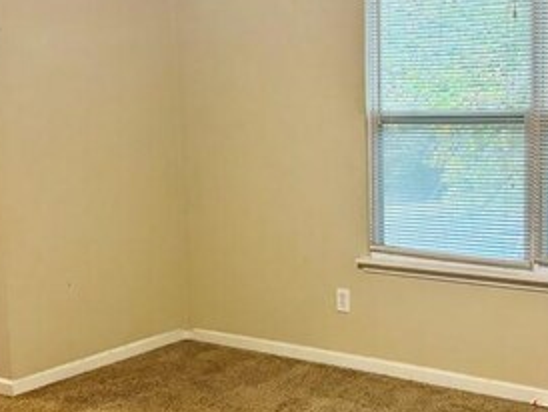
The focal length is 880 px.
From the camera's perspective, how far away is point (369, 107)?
4.10 metres

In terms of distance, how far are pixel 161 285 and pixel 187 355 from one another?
0.42m

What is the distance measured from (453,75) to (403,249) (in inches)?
33.5

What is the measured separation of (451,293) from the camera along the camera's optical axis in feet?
13.0

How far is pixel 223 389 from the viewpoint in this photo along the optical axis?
4.09 metres

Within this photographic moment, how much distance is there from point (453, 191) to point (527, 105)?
0.52 metres

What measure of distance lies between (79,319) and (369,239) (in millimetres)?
1494

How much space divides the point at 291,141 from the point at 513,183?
46.7 inches

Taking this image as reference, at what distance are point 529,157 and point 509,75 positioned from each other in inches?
14.1

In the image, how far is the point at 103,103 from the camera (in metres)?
4.45

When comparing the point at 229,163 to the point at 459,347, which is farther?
the point at 229,163

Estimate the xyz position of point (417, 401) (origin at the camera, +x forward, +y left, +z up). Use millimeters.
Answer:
(3836, -632, -859)

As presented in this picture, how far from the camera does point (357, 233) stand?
4230 millimetres

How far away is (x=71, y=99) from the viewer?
4310 mm

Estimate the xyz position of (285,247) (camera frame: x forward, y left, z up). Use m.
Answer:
(4.50, -0.06, -0.21)

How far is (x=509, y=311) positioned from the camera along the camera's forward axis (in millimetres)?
3784

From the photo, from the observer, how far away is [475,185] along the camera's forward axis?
3835 millimetres

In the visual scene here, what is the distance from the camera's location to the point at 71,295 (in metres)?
4.37

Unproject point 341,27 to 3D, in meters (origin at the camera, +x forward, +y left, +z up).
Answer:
(4.15, -0.32, 0.85)
